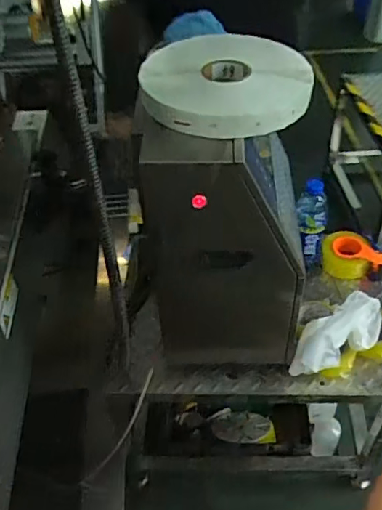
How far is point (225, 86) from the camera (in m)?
0.870
